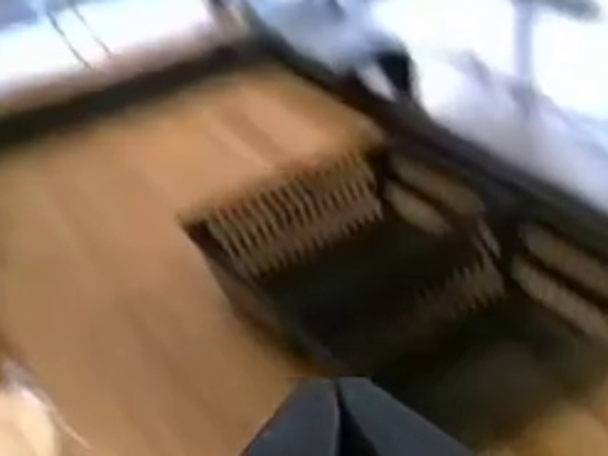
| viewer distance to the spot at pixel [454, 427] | 15 inches |
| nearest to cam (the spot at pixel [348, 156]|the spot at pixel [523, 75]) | The spot at pixel [348, 156] |
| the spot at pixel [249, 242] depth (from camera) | 19 inches |
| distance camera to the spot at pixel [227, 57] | 31 inches |
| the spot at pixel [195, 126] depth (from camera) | 27 inches |
